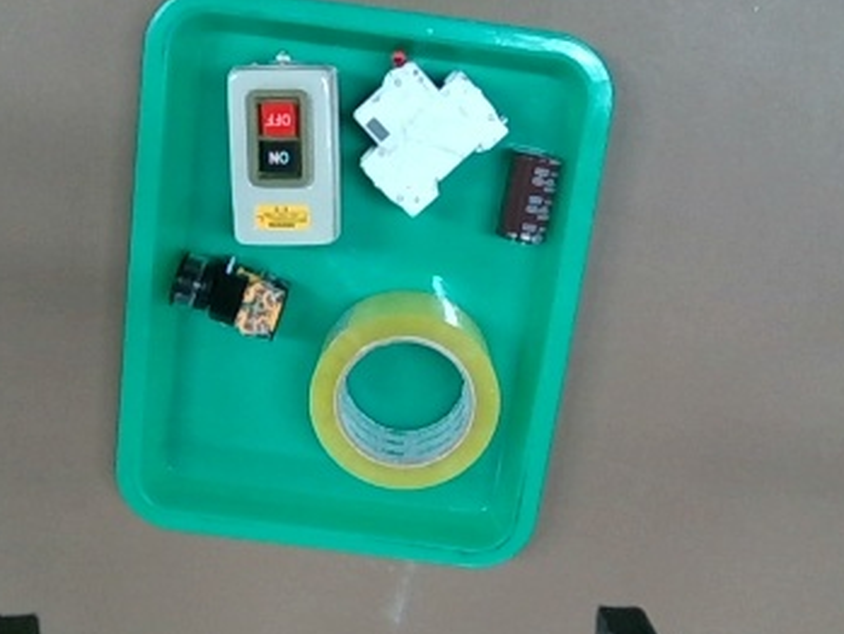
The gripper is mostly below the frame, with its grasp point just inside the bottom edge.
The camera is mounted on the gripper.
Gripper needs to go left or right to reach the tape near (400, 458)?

Right

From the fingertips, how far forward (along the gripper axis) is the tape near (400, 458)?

39.7 cm

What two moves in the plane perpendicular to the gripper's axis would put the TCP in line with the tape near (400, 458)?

Right: 2.0 cm, down: 8.4 cm

